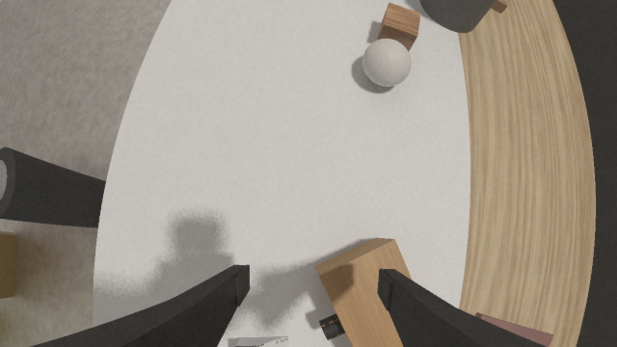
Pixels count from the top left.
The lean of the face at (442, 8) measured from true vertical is 0 degrees.
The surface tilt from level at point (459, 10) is 90 degrees.
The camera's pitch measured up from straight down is 12 degrees.
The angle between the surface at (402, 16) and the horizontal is 0 degrees.
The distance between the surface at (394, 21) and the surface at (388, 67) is 2 inches.
